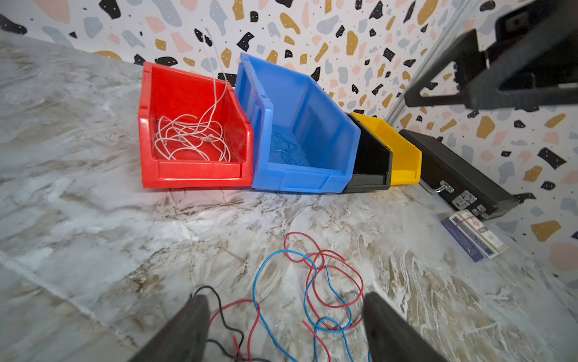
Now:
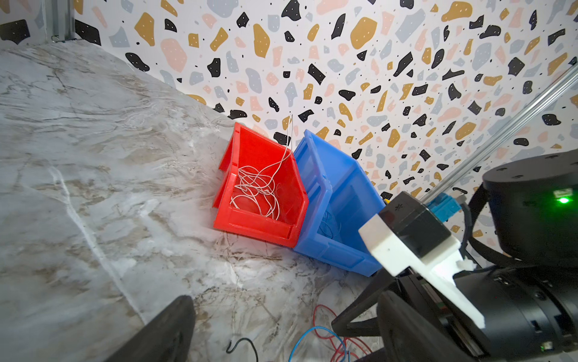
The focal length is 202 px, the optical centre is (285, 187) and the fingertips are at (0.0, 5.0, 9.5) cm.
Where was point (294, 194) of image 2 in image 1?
[240, 129]
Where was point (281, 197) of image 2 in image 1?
[230, 138]
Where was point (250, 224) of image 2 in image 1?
[189, 173]
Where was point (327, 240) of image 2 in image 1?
[285, 166]
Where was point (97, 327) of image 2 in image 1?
[12, 328]
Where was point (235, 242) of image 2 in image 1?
[182, 198]
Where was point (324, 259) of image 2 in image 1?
[288, 188]
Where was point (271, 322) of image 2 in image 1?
[238, 263]
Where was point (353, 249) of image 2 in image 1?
[316, 169]
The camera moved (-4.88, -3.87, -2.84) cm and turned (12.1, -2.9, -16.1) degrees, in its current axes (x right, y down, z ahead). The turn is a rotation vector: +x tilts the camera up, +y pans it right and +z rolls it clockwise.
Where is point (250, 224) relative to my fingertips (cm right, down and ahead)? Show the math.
Match in image 1: (189, 173)
Lens distortion: small
Corrected for the turn = (189, 173) rotated by (-12.1, 2.9, 16.1) degrees = (203, 191)
Shift in x = 203 - 250 = -47 px
Pixels from centre = 203 - 285 = -82 px
Depth = (focal length × move right - pixels from centre × move ahead) / shift = (202 × (-4.88) - (-82) × (-2.84)) / (-47) = (-985.76 - 232.88) / (-47) = -1218.64 / (-47) = 25.9 cm
Right of the camera ≈ -4.5 cm
Down from the camera ≈ 4.4 cm
From the fingertips = (right, down, depth) - fingertips = (-4.5, 4.4, 25.9) - (0.0, 5.0, 9.5) = (-4.5, -0.6, 16.4) cm
If I closed now, would that point be between the fingertips? no
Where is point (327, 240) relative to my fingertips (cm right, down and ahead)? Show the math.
Match in image 1: (285, 166)
Lens distortion: small
Corrected for the turn = (285, 166) rotated by (-12.1, 2.9, 16.1) degrees = (295, 211)
Shift in x = 295 - 327 = -32 px
Pixels from centre = 295 - 285 = 10 px
Depth = (focal length × move right - pixels from centre × move ahead) / shift = (202 × (-4.88) - 10 × (-2.84)) / (-32) = (-985.76 - (-28.4)) / (-32) = -957.36 / (-32) = 29.9 cm
Right of the camera ≈ 6.2 cm
Down from the camera ≈ 7.2 cm
From the fingertips = (right, down, depth) - fingertips = (6.2, 7.2, 29.9) - (0.0, 5.0, 9.5) = (6.2, 2.2, 20.4) cm
If I closed now, would that point be between the fingertips? no
